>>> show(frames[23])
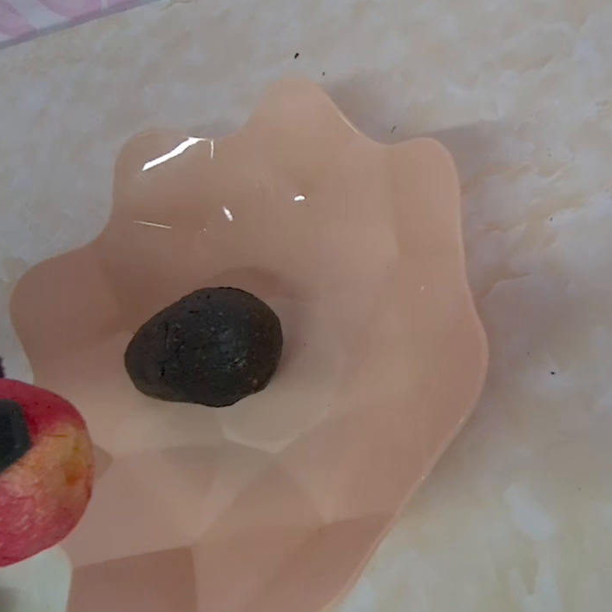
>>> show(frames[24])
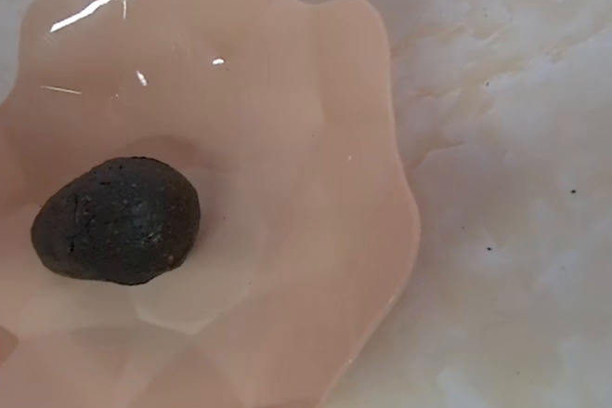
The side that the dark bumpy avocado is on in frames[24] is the left.
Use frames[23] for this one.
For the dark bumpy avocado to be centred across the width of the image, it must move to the right.
